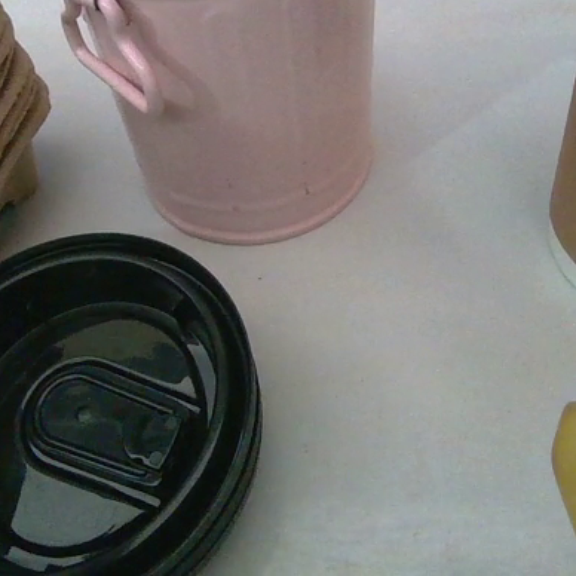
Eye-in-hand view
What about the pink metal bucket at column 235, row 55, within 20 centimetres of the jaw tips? Yes.
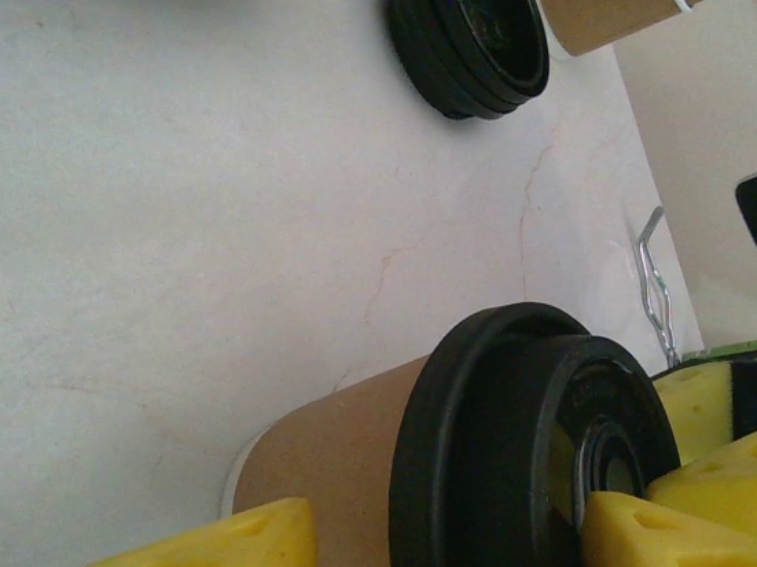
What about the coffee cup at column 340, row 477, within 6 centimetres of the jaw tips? Yes.
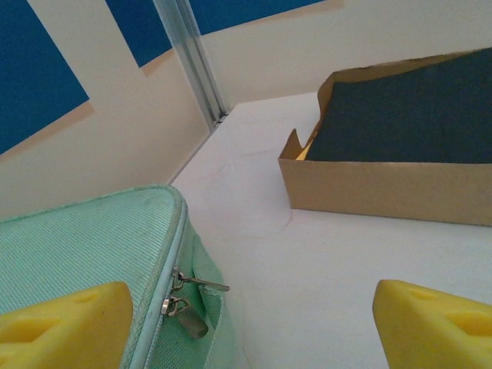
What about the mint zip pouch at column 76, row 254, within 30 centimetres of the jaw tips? Yes.
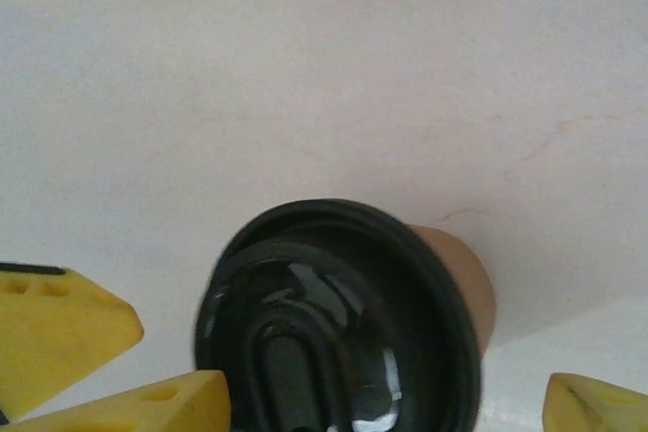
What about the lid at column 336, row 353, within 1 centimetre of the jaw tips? No.
